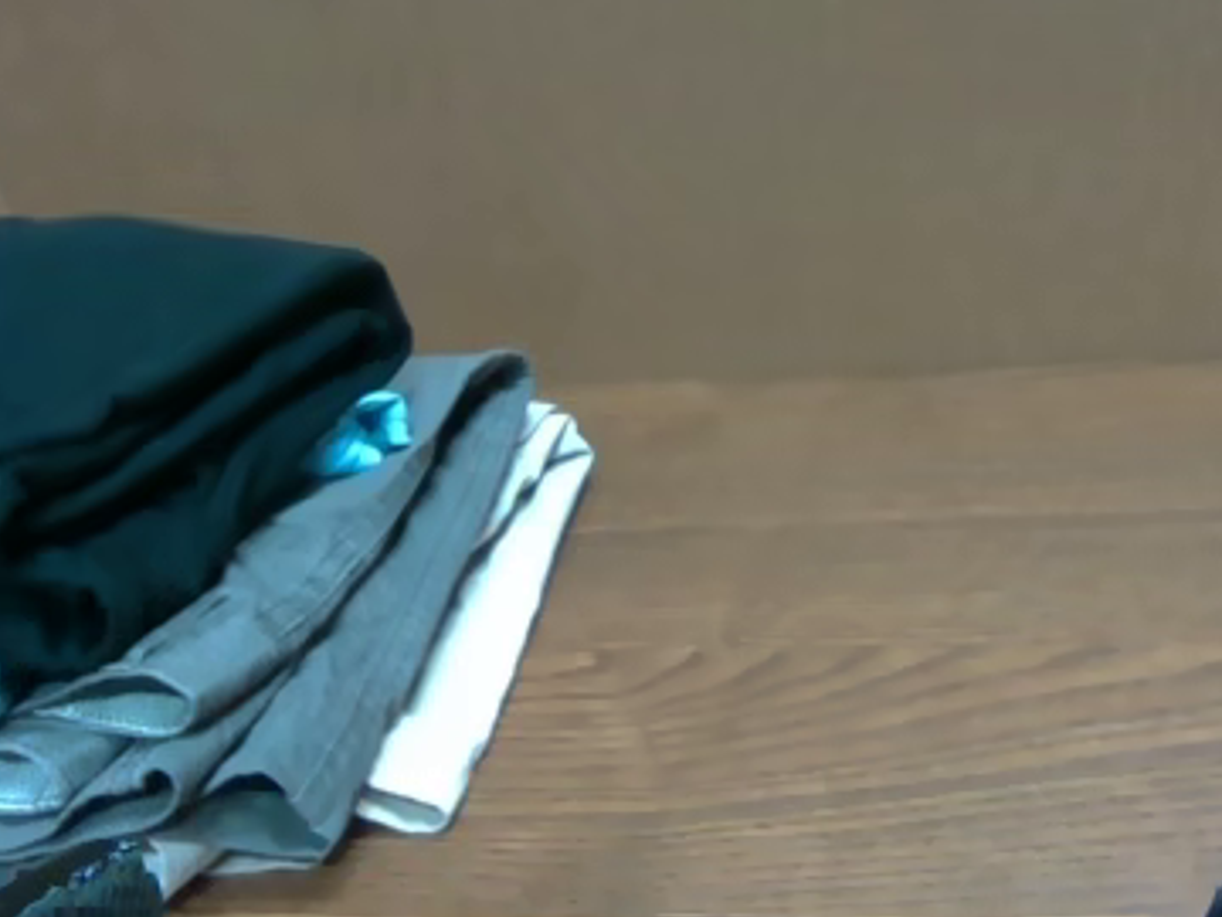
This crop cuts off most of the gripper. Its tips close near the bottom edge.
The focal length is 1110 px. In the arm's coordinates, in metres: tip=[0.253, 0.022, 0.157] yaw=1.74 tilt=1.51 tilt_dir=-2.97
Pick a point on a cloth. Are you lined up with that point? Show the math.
Cloth: pixel (273, 670)
Where the gripper would land if lowered straight down: below the image
Gap right in the image ~ -0.130 m
Gap up in the image ~ 0.192 m
Image right, in the arm's axes = (cos(yaw), sin(yaw)) = (cos(1.74), sin(1.74)) = (-0.168, 0.986)
Image up, in the arm's axes = (-sin(yaw), cos(yaw)) = (-0.986, -0.168)
Move = gap right * image right + gap up * image up = -0.130 * (-0.168, 0.986) + 0.192 * (-0.986, -0.168) = (-0.167, -0.160) m
New position = tip + move = (0.253, 0.022) + (-0.167, -0.160) = (0.086, -0.138) m
Length of the move = sqrt((-0.167)**2 + (-0.160)**2) = 0.231 m
Lined up (within 0.02 m)? 0.231 >= 0.02, so no
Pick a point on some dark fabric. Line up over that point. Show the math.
Dark fabric: pixel (25, 399)
Where the gripper would land if lowered straight down: below the image
Gap right in the image ~ -0.196 m
Gap up in the image ~ 0.227 m
Image right, in the arm's axes = (cos(yaw), sin(yaw)) = (cos(1.74), sin(1.74)) = (-0.168, 0.986)
Image up, in the arm's axes = (-sin(yaw), cos(yaw)) = (-0.986, -0.168)
Move = gap right * image right + gap up * image up = -0.196 * (-0.168, 0.986) + 0.227 * (-0.986, -0.168) = (-0.191, -0.231) m
New position = tip + move = (0.253, 0.022) + (-0.191, -0.231) = (0.062, -0.209) m
Length of the move = sqrt((-0.191)**2 + (-0.231)**2) = 0.300 m
Already lined up (within 0.02 m)? 0.300 >= 0.02, so no
